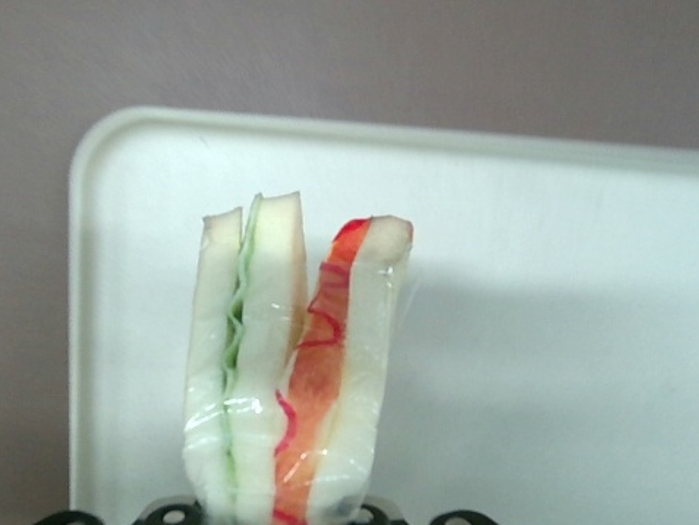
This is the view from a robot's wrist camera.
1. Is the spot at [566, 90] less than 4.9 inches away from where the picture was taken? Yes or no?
No.
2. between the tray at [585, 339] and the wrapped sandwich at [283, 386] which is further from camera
The tray.
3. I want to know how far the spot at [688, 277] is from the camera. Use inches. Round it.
11 inches.
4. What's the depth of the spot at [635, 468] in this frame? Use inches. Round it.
11 inches.
